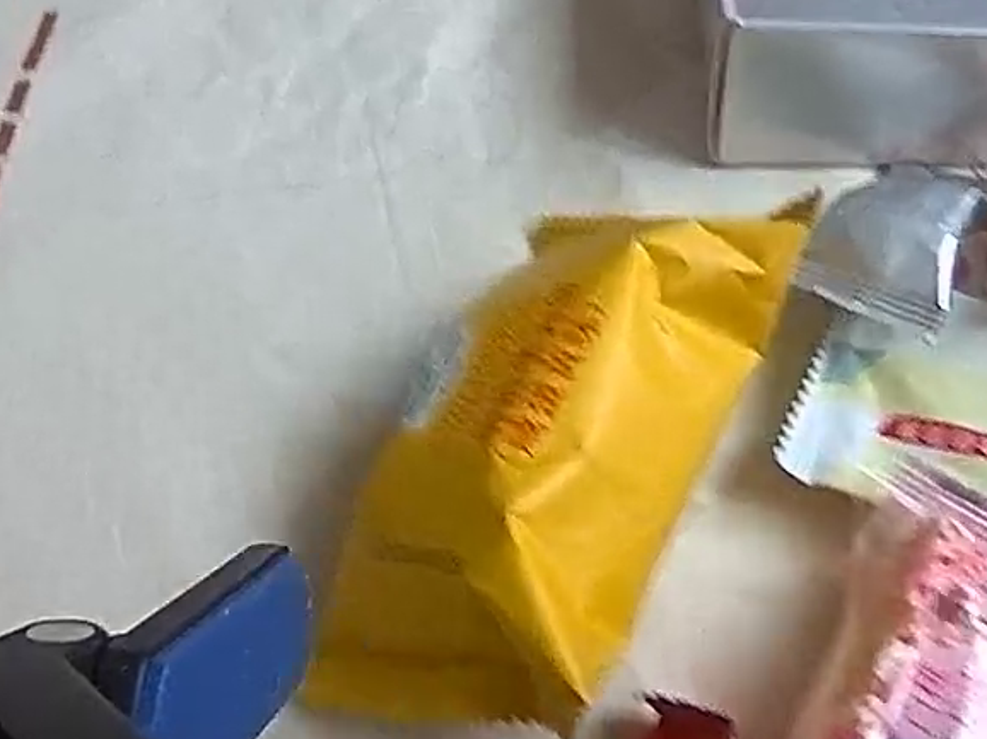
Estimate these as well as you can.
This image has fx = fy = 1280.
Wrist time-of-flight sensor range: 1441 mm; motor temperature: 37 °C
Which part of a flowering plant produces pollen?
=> The anther
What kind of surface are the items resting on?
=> A pale, off-white flat surface
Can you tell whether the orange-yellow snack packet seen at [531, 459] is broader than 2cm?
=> Yes
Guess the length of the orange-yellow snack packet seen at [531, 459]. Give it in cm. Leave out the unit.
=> 9.9
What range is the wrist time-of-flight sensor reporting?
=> The wrist time-of-flight sensor is reporting a range of 1441 mm.
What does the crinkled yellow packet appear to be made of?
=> Thin, flexible plastic film
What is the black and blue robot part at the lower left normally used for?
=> Gripping objects
